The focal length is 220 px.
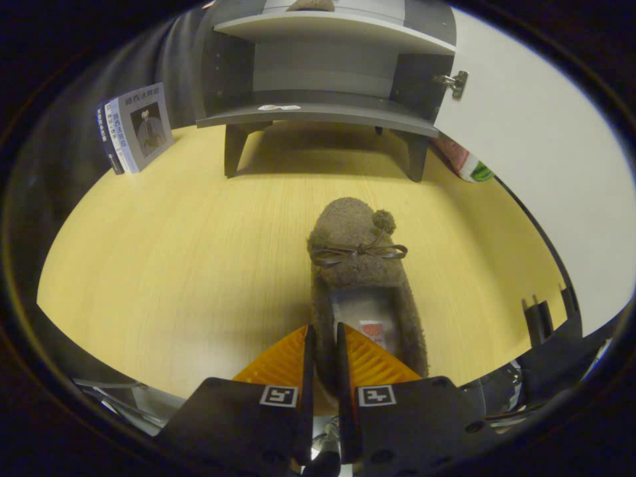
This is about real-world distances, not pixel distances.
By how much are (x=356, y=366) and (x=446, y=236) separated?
251 millimetres

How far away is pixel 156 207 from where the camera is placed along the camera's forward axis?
0.28 m

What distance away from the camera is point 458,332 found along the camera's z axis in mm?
173

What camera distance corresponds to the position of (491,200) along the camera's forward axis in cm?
35.0

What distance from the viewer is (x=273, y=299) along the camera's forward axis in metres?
0.20

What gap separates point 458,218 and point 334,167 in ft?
0.76

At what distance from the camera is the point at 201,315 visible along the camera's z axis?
18.1cm

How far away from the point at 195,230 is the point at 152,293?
10.9 cm

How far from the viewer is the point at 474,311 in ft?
0.62

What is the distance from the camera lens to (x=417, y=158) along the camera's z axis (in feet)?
1.08

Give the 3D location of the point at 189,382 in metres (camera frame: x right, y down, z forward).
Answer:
(-0.124, 0.152, 0.131)

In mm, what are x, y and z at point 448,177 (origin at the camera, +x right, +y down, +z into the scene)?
(271, -150, 382)

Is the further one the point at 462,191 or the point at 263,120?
the point at 462,191

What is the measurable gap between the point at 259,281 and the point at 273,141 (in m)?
0.38

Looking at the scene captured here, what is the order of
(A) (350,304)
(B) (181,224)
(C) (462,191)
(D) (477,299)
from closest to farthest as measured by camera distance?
(A) (350,304) < (D) (477,299) < (B) (181,224) < (C) (462,191)

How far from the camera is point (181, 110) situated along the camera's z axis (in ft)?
1.72

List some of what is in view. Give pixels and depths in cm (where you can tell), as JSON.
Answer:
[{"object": "dark stand", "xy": [546, 331]}, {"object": "brown fuzzy slipper", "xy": [358, 265]}, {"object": "grey shoe cabinet", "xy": [324, 109], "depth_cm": 24.5}, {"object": "wooden table", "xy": [179, 265], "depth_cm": 21.8}]

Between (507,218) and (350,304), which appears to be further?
(507,218)
